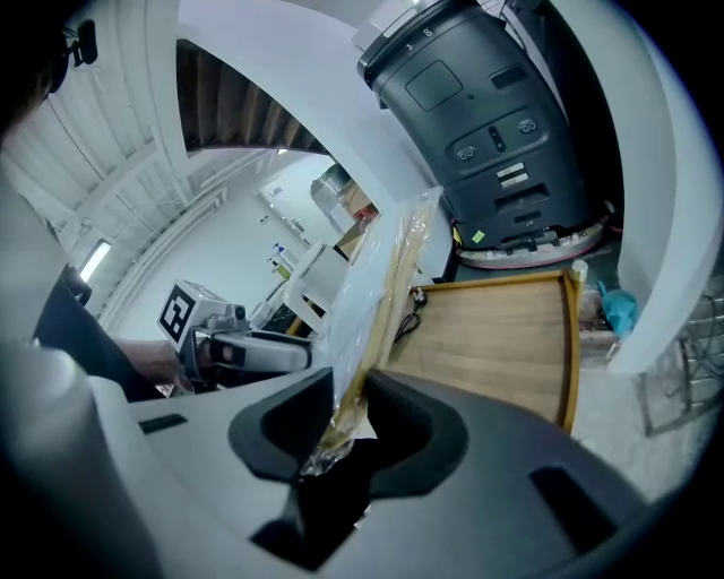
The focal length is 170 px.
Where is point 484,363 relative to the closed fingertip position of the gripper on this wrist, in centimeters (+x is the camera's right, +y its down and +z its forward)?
(20.3, 6.1, 10.7)

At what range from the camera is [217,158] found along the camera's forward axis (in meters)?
1.747

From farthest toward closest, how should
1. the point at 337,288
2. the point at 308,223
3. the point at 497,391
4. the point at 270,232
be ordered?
1. the point at 308,223
2. the point at 270,232
3. the point at 337,288
4. the point at 497,391

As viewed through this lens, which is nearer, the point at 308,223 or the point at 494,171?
the point at 494,171

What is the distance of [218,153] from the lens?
1.654 meters

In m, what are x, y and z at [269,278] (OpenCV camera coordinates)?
(-1.497, -0.174, 2.794)

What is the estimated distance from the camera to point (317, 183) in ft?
5.697

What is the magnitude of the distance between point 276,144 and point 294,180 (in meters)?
1.486

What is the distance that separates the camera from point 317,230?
3.261 m

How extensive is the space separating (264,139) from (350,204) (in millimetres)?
1662

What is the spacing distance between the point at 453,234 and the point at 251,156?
312.2 cm

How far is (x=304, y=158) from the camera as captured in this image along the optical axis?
10.570 feet

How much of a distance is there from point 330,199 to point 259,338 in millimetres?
1848

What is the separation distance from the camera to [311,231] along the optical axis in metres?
3.214

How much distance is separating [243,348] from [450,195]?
2.636ft

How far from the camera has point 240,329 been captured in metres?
0.202

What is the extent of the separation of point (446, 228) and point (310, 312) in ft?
2.923

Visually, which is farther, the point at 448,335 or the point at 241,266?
the point at 241,266

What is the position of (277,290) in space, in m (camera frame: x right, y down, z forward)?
(-0.582, 0.010, 1.209)

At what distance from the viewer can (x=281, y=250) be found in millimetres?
880

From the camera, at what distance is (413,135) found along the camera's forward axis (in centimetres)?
51.1

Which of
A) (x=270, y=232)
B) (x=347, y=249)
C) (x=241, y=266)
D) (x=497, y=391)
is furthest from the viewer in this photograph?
(x=270, y=232)

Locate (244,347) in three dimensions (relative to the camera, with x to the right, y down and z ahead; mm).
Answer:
(-112, 59, 150)

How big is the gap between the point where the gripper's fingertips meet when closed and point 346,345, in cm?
1.6

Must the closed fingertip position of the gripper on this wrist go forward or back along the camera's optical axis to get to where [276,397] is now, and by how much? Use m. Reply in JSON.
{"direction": "back", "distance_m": 0.047}

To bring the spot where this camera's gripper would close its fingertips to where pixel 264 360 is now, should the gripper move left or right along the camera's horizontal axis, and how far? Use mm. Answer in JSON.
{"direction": "left", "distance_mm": 84}

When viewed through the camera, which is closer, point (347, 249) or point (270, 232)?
point (347, 249)
